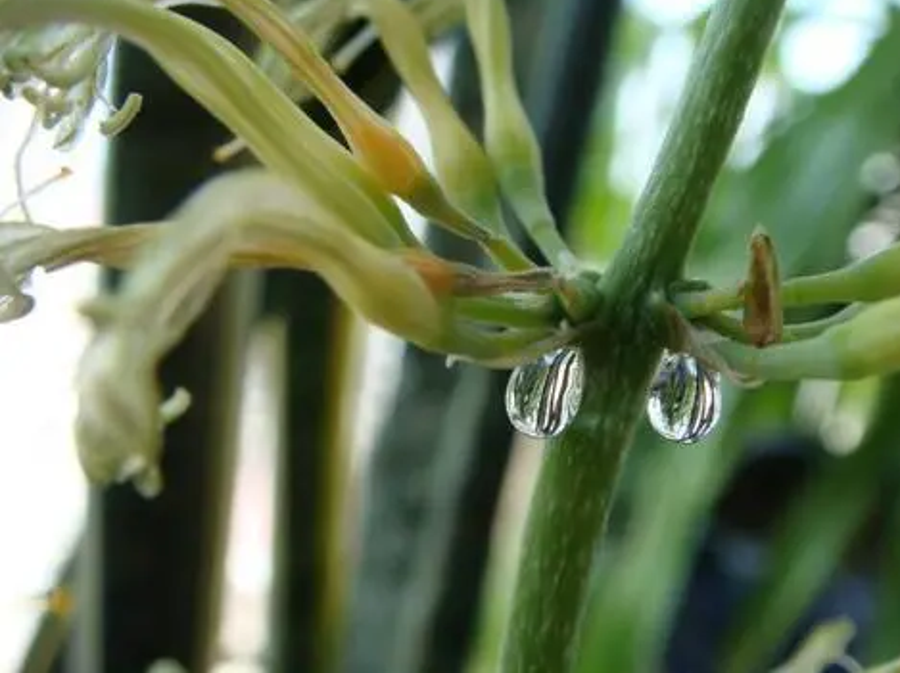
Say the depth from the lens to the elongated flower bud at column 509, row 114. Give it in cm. ~14 centimetres
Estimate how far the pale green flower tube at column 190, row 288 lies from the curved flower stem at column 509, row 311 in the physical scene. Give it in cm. ~2 centimetres
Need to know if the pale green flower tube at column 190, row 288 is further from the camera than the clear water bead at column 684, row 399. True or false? false
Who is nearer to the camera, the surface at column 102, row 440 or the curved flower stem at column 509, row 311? the surface at column 102, row 440
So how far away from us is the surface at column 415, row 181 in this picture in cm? ~13 centimetres
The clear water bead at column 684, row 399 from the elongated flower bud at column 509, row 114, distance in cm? ~2 centimetres
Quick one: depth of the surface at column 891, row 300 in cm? ~12 centimetres
